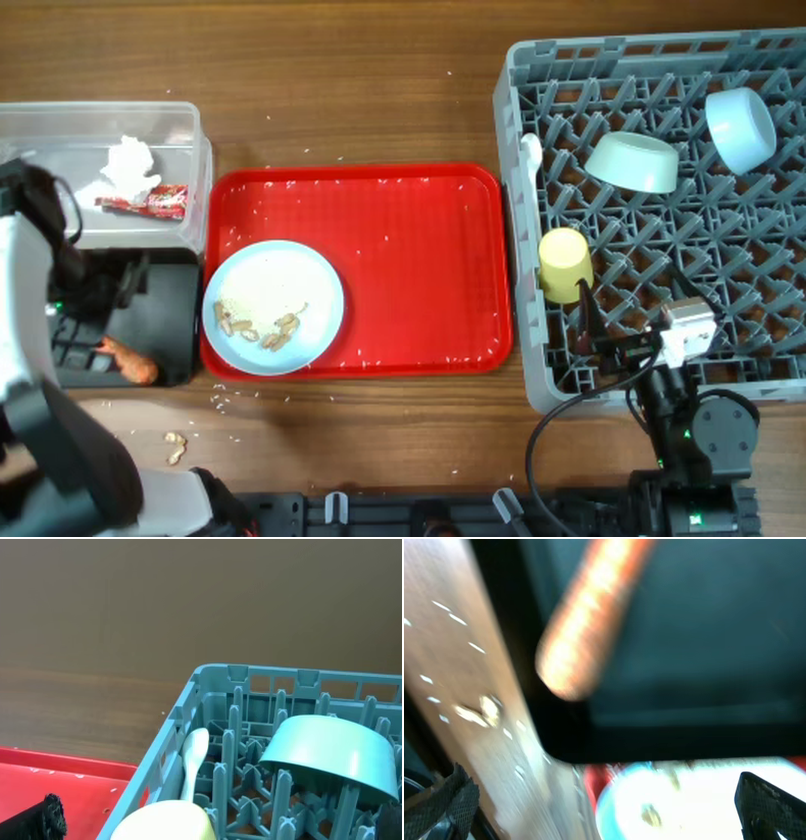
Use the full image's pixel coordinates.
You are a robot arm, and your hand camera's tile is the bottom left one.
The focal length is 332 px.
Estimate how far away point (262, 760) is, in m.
0.28
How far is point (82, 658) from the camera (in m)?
0.68
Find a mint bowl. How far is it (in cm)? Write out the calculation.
Location: (330, 753)
Edges: (272, 738), (396, 777)
Apparent span = √((396 - 272)² + (777 - 738)²) = 130 px
Physical span ≈ 9.9 cm
Depth = focal length × physical span / apparent span = 332 × 9.9 / 130 = 25.3 cm
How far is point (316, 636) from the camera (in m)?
0.58
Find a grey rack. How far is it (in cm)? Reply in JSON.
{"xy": [203, 682], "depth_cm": 43.9}
